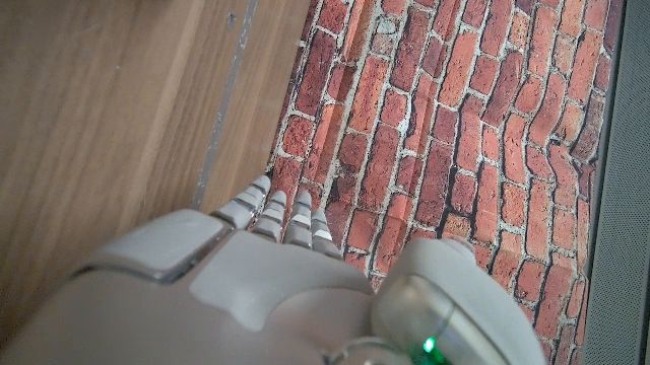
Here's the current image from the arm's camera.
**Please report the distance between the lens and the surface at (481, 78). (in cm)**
58.2 centimeters

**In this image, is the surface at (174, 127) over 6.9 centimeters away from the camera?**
yes

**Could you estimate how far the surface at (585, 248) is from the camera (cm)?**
56.9 centimeters

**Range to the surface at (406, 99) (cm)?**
55.9 centimeters

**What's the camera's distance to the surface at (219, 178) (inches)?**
10.6 inches

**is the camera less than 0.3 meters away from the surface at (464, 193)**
no

